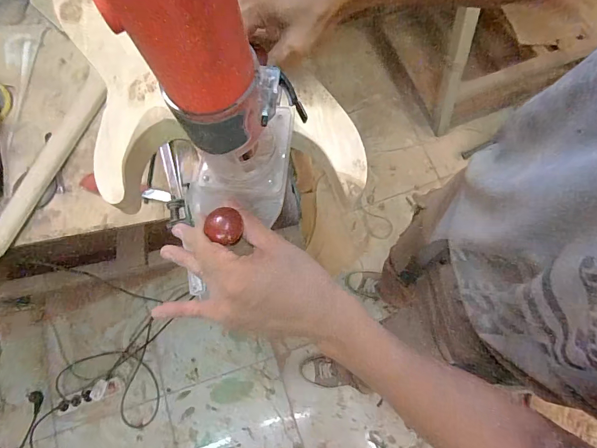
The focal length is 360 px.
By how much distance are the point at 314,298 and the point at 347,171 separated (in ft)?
0.439

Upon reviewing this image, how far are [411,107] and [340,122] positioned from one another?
123.7 centimetres

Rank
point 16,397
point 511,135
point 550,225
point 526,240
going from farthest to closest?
point 16,397
point 511,135
point 526,240
point 550,225

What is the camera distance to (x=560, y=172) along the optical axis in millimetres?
262

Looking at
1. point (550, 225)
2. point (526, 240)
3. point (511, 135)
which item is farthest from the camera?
point (511, 135)

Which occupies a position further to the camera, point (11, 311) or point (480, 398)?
point (11, 311)

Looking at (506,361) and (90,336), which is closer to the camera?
(506,361)

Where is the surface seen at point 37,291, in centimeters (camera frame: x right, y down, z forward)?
(-85.3, 22.0, 116.7)

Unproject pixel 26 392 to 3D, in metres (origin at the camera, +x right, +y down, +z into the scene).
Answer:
(-0.921, 0.568, 1.207)

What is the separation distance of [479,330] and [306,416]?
3.241 feet

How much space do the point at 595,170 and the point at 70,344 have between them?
1476mm

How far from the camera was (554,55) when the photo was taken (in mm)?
1320

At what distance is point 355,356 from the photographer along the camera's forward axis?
28.9 cm

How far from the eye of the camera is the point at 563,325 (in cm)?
25.4

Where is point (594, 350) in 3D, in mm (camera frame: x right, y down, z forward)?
(175, 75, 221)

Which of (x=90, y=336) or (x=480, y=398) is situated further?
(x=90, y=336)

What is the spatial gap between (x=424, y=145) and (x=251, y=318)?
1348mm

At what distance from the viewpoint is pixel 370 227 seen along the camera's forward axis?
1352 mm

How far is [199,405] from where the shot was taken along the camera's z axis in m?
1.203

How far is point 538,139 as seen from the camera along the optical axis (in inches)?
12.23

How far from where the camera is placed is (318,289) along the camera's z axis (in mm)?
276

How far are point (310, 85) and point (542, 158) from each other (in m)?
0.218

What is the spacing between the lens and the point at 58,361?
4.000ft
